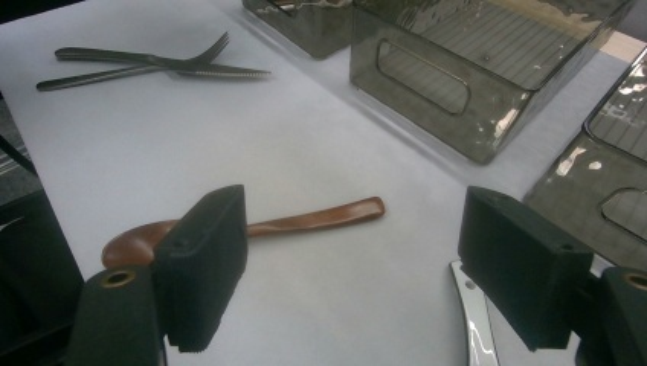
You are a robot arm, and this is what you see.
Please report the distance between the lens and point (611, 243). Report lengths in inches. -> I'd estimate 8.1 in.
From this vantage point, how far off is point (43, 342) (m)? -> About 0.215 m.
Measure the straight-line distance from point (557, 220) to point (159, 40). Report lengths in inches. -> Roughly 16.2 in.
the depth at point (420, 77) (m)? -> That's 0.251 m.
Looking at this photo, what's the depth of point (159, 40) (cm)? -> Roughly 36.5 cm.
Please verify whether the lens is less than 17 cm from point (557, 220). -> no
